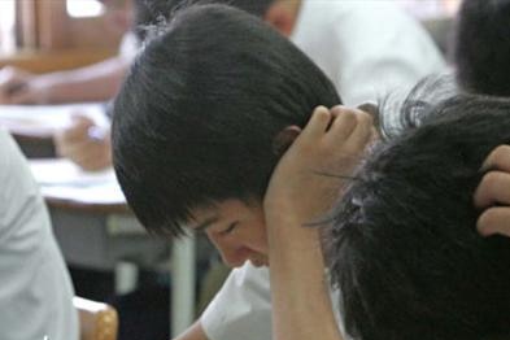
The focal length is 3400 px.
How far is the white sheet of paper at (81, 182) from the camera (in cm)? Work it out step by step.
Edge pixels: (32, 175), (122, 190)
Physical span ≈ 22.2 cm
Apparent span = √((122 − 32)² + (190 − 175)²) = 91 px
Depth = focal length × physical span ÷ apparent span = 3400 × 22.2 ÷ 91 = 829.5 cm
